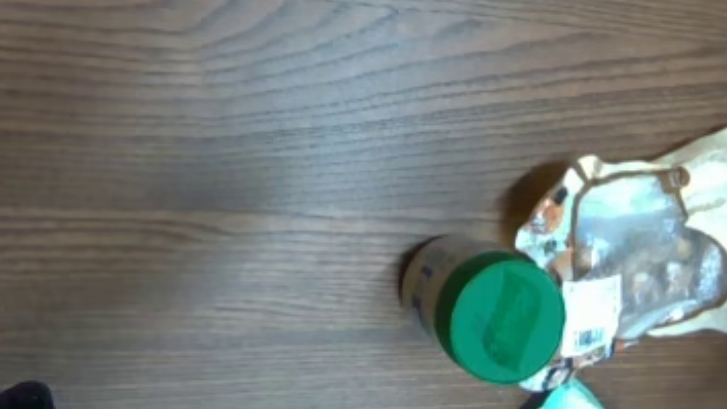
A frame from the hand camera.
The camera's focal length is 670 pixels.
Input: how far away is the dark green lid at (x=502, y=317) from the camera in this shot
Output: approximately 13.3 inches
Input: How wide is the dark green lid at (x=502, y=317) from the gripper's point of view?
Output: approximately 2.6 inches
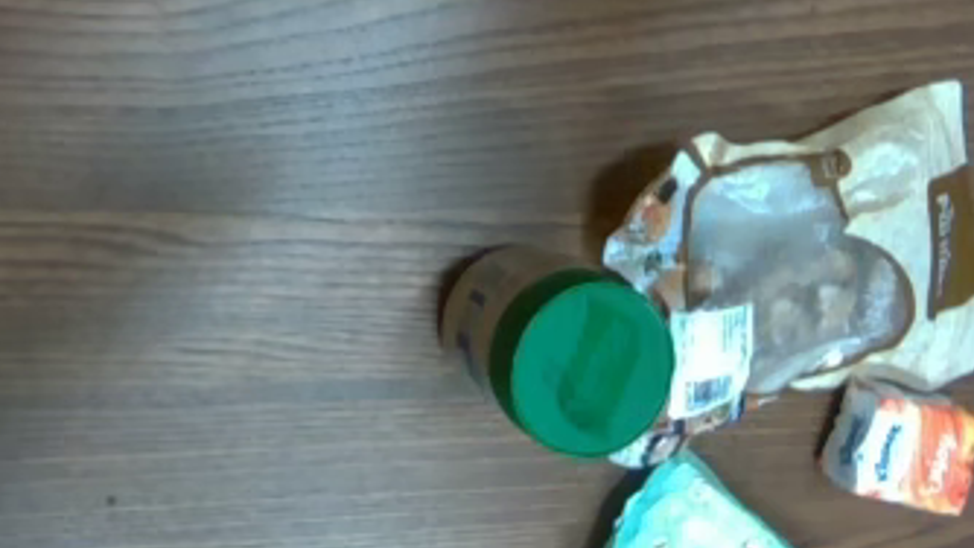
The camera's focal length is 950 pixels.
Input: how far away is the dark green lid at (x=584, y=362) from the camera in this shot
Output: approximately 13.3 inches
